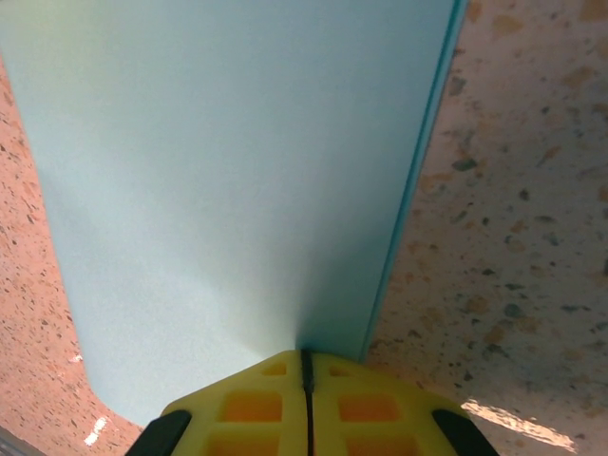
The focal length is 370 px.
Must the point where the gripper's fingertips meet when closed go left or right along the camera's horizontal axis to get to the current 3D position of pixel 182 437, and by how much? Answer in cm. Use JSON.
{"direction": "left", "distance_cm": 2.0}

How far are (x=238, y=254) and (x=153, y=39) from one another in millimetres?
47

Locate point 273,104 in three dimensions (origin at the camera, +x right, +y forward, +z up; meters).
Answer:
(-0.006, 0.066, 0.023)

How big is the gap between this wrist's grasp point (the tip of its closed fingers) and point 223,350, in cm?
2.8

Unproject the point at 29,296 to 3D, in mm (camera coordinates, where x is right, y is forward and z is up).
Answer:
(-107, 143, -25)

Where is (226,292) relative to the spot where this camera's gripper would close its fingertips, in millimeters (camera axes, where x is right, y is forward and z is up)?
(-21, 0, 19)

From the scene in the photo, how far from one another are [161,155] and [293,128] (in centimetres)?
3.4

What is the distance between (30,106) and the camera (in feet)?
0.306

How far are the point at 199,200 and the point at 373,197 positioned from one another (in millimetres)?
40

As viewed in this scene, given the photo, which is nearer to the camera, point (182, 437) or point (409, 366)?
point (182, 437)

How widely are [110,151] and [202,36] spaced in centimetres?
3.9

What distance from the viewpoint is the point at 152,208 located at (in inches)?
3.58

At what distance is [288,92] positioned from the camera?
2.52 inches

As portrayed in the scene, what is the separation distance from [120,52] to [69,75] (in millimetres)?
18

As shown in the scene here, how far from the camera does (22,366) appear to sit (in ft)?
0.595

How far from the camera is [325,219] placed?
0.237ft

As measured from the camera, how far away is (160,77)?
0.073 metres

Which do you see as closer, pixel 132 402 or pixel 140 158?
pixel 140 158

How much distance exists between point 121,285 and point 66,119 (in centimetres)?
4.9

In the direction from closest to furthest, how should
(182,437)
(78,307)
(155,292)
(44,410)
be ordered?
(182,437), (155,292), (78,307), (44,410)

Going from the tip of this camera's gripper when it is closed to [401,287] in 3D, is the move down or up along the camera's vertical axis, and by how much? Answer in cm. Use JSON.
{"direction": "up", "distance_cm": 2.4}

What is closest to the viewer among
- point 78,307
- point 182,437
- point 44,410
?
point 182,437

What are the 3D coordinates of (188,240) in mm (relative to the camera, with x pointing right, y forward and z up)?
(-29, 91, -2)

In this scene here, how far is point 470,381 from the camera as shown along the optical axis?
7.5 cm

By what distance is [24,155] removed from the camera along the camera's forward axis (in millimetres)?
104

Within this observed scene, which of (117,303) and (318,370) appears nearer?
(318,370)

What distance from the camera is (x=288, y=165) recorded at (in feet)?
0.231
